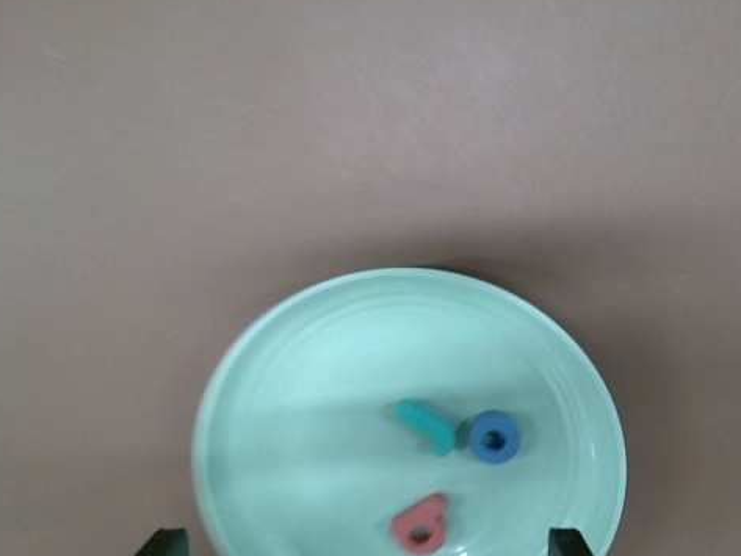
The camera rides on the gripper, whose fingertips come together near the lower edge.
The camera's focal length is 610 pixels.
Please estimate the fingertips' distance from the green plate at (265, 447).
14.3 cm

